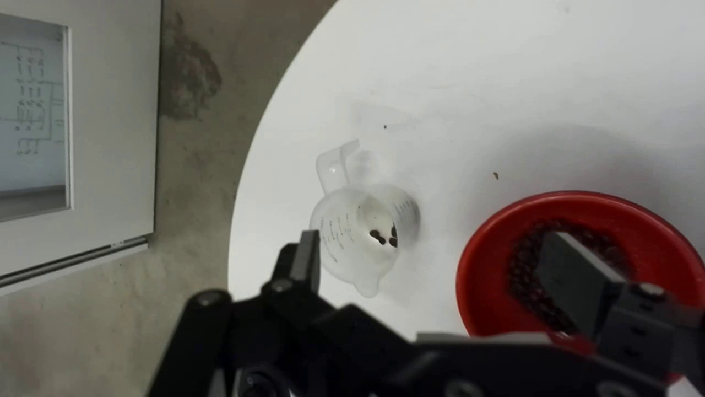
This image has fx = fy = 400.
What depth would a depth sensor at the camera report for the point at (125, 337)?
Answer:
189 cm
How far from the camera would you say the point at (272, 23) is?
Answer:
124 cm
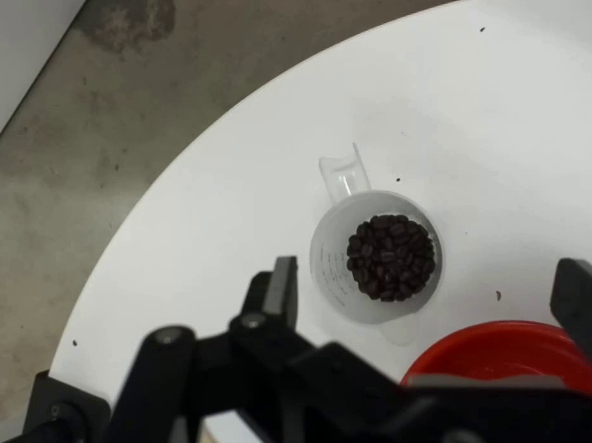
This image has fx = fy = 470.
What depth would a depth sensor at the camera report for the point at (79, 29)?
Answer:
144 cm
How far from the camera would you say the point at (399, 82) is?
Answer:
37 cm
